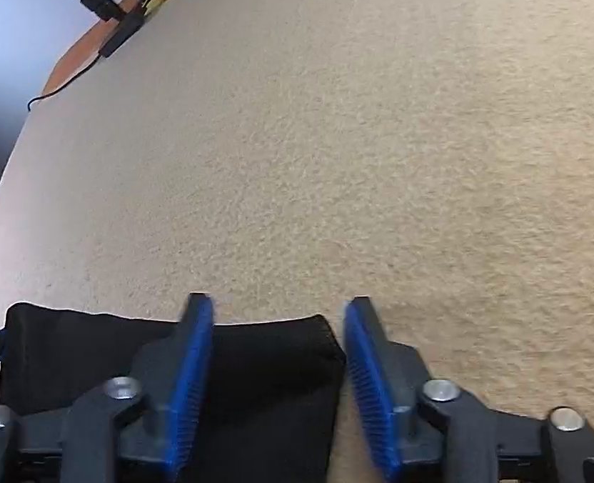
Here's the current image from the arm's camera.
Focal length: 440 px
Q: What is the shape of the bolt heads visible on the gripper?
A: The bolt heads on the gripper are round.
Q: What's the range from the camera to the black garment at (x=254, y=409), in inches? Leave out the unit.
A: 5.4
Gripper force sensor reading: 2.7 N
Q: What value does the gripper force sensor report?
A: The gripper force sensor reports a value of 2.7 N.
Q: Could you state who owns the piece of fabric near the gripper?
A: The photo does not show who owns the fabric, so I cannot tell.
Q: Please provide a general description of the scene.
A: A gripper with two dark fingers lined with ribbed blue pads is positioned over a piece of black fabric. The fabric lies on a broad, textured beige surface. In the upper left corner, there are some dark objects and a thin dark cable.
